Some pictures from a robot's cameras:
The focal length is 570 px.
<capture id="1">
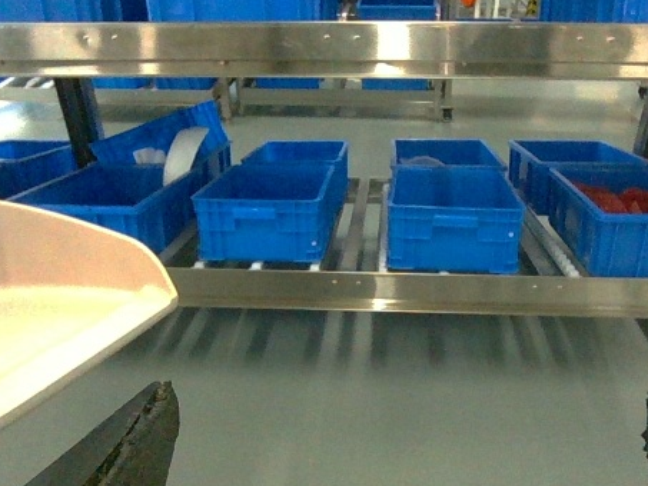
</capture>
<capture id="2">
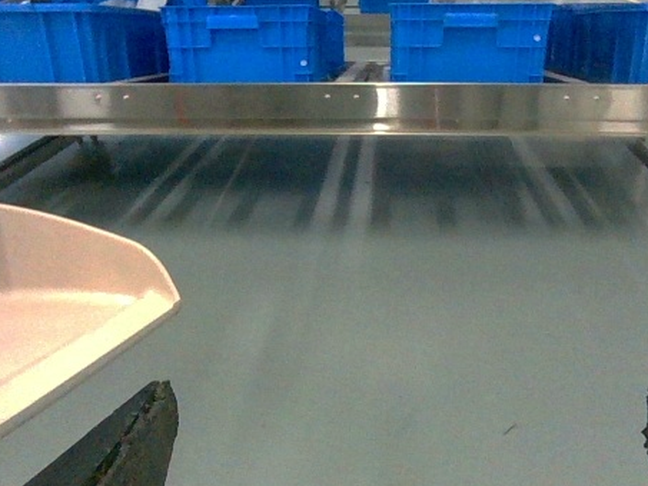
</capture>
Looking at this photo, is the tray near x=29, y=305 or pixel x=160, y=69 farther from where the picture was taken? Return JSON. {"estimate": "pixel x=160, y=69"}
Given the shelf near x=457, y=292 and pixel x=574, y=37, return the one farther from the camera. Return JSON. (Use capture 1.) {"estimate": "shelf near x=457, y=292"}
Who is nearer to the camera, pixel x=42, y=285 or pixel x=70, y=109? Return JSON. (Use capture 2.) {"estimate": "pixel x=42, y=285"}
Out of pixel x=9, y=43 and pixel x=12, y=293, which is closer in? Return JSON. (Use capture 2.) {"estimate": "pixel x=12, y=293"}
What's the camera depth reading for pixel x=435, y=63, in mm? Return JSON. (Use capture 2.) {"estimate_mm": 1192}
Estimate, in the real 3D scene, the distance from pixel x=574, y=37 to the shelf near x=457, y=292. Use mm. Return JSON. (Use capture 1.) {"estimate_mm": 596}
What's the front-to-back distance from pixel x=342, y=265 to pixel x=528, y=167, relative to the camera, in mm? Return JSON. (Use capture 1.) {"estimate_mm": 448}
